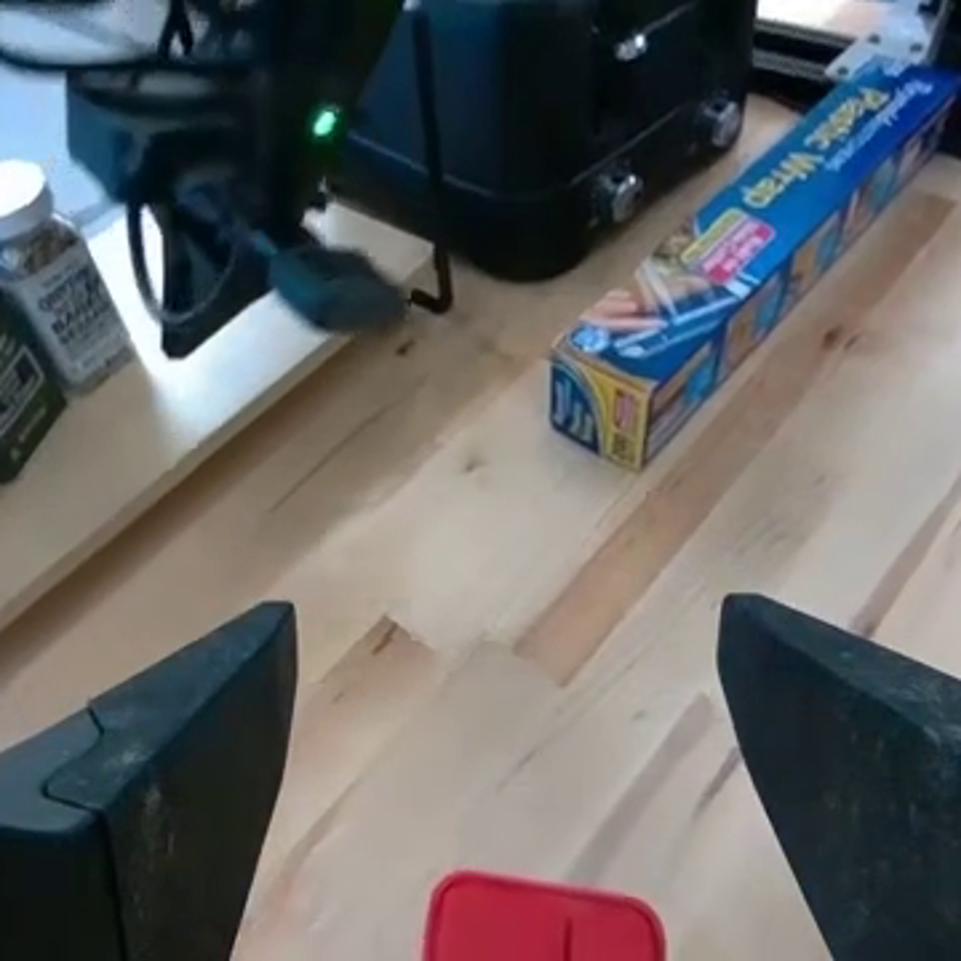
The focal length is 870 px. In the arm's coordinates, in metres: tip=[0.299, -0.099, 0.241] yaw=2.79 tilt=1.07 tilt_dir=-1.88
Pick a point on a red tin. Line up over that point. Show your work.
Red tin: at (545, 916)
Where the gripper would land: below the picture
Gap right in the picture ≈ 0.012 m
Gap up in the picture ≈ 0.011 m
Picture right, in the arm's axes = (cos(yaw), sin(yaw)) = (cos(2.79), sin(2.79)) = (-0.939, 0.344)
Picture up, in the arm's axes = (-sin(yaw), cos(yaw)) = (-0.344, -0.939)
Move = gap right × picture right + gap up × picture up = 0.012 × (-0.939, 0.344) + 0.011 × (-0.344, -0.939) = (-0.015, -0.006) m
Target = tip + move = (0.299, -0.099) + (-0.015, -0.006) = (0.284, -0.105) m
Length of the move = √((-0.015)² + (-0.006)²) = 0.016 m
Already lined up (within 0.02 m)? 0.016 < 0.02, so yes
